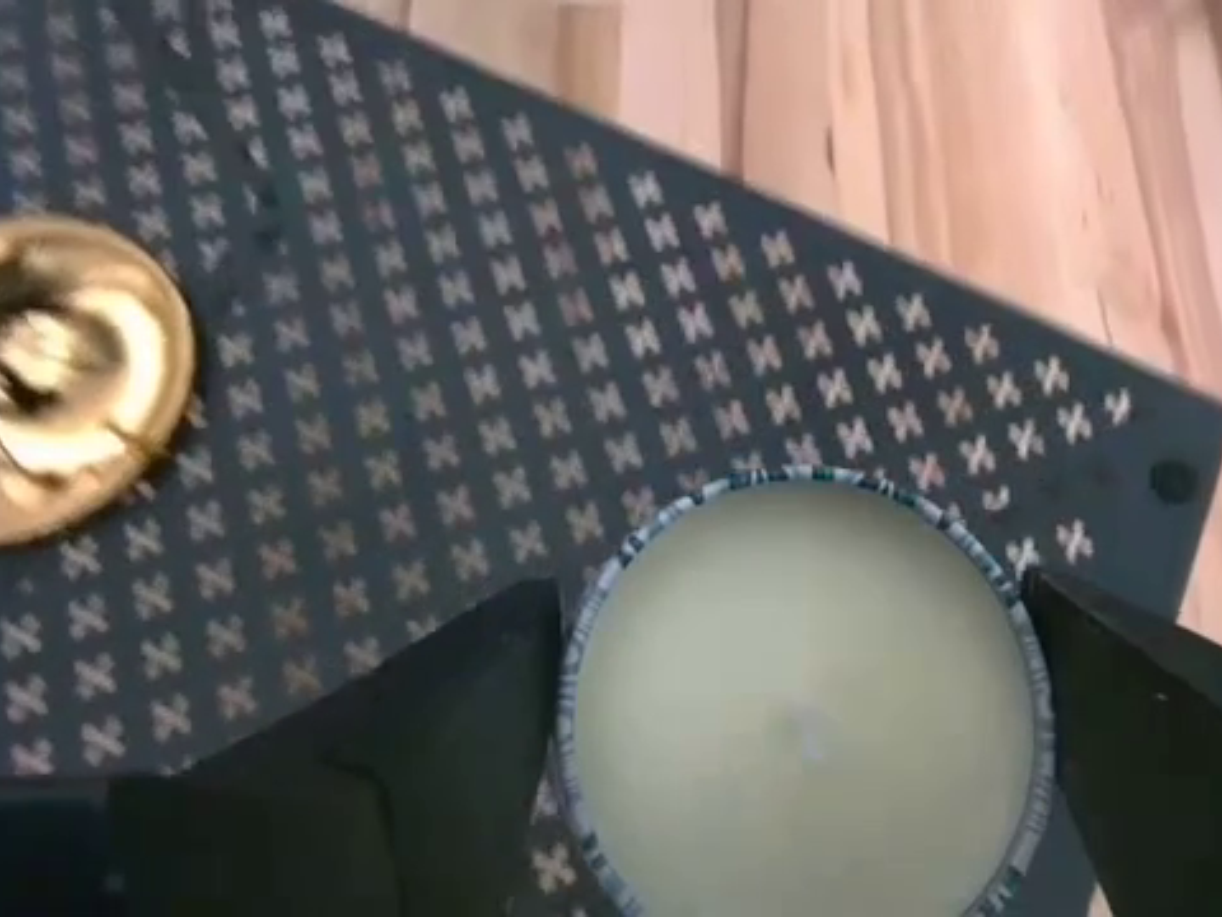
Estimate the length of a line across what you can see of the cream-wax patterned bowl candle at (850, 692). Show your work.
True size ≈ 5.6 cm
Opposite edges: (561, 692), (1047, 692)
Size in the image = 1047 - 561 = 486 px
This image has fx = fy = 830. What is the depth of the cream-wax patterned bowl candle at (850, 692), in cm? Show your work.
Distance = focal length * true size / size in the image = 830 * 5.6 / 486 = 9.6 cm
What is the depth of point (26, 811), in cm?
3.4
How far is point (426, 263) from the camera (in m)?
0.174
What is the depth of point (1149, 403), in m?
0.175
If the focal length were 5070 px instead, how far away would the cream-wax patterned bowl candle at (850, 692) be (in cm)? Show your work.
Distance = focal length * true size / size in the image = 5070 * 5.6 / 486 = 58.4 cm
